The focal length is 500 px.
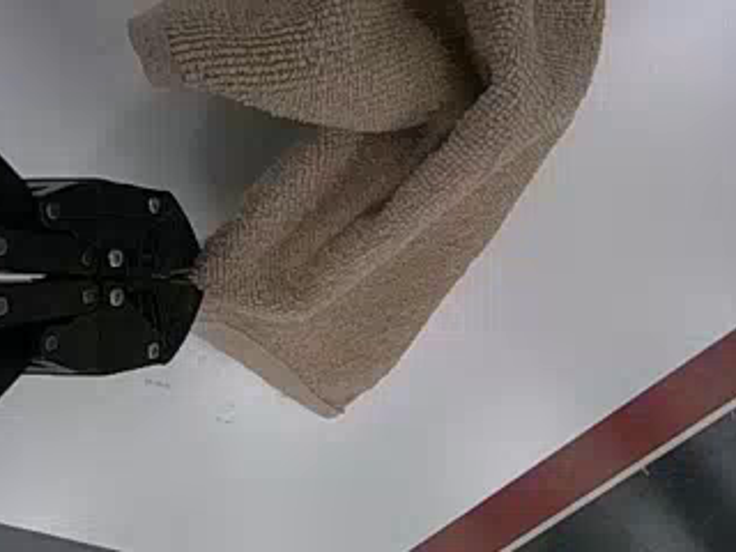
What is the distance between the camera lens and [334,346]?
258 millimetres

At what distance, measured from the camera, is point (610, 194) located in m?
0.278

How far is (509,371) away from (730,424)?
288.6 cm

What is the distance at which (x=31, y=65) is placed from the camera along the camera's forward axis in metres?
0.168

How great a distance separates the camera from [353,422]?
1.083 feet

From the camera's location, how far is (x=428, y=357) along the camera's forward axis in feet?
1.033

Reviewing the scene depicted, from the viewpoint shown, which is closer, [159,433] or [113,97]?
[113,97]

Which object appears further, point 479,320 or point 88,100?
point 479,320

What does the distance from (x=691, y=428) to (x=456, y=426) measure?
2.664 meters

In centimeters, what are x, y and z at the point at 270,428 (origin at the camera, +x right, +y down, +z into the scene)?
(-6.1, 9.5, 31.1)

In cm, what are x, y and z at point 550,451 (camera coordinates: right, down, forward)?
(15.9, 15.3, 43.2)

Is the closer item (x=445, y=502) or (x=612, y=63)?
(x=612, y=63)

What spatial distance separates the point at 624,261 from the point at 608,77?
12.7 centimetres

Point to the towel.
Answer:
(382, 251)

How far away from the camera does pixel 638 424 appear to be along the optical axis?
2.246 meters

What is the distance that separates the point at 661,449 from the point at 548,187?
9.048 ft

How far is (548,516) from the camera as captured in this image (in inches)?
100.35

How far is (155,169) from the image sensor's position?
19.9 cm
